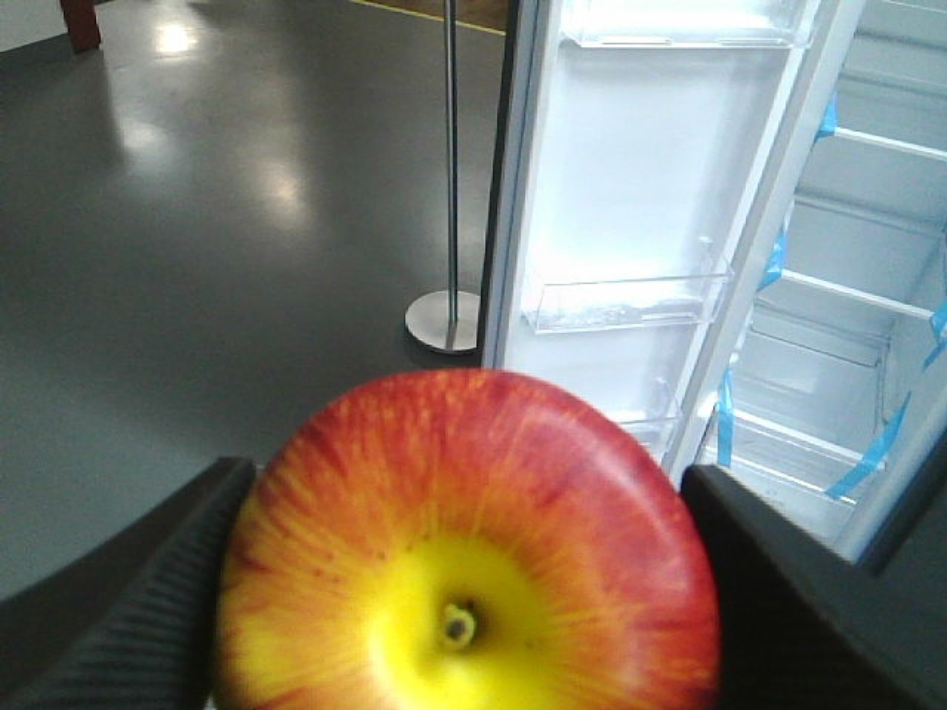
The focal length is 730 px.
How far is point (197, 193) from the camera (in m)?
2.591
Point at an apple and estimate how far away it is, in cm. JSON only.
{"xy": [459, 543], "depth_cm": 9.0}
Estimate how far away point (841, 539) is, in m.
1.371
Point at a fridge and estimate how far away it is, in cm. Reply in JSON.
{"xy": [718, 200], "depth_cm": 98.3}
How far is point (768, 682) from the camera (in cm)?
8.5
